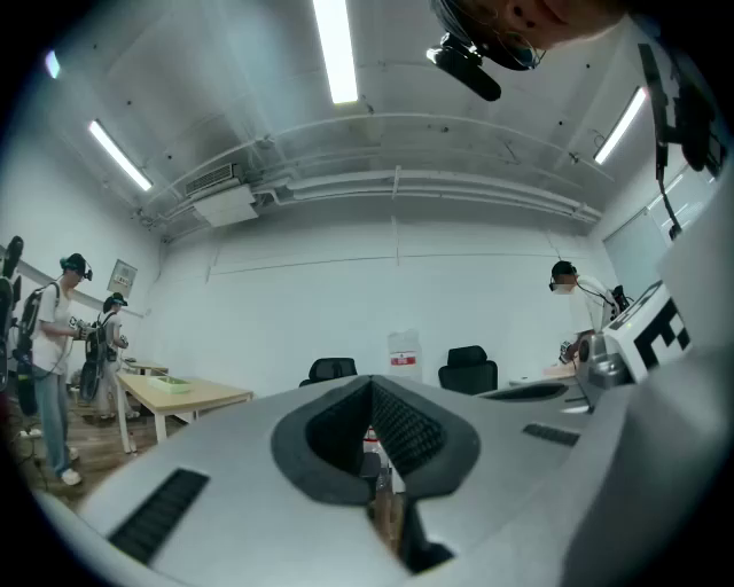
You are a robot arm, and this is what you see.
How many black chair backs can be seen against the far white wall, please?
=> Two
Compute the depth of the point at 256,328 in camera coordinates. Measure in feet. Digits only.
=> 5.1
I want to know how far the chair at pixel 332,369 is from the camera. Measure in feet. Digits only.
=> 3.6
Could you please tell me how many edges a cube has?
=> Twelve edges
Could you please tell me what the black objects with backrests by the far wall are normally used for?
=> Sitting on
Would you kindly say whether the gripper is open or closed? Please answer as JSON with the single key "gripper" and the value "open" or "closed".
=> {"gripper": "open"}
